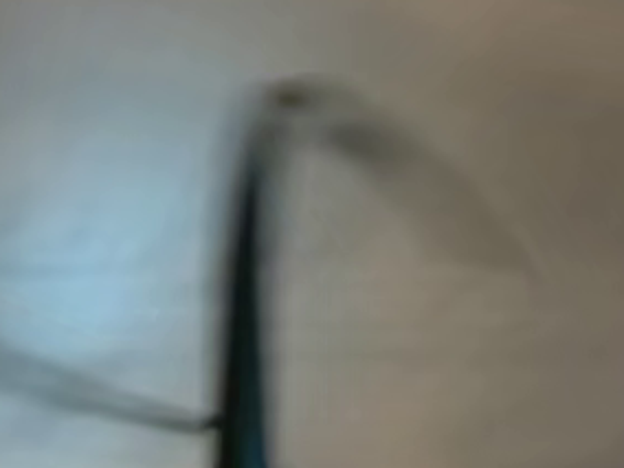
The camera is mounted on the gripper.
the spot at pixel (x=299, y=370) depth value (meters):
0.429
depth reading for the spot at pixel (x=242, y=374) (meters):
0.410
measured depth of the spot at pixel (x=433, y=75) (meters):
0.499
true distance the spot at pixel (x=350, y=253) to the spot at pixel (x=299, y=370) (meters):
0.080
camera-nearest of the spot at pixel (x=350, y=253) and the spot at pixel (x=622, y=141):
spot at pixel (x=350, y=253)
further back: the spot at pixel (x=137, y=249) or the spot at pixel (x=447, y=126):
spot at pixel (x=447, y=126)
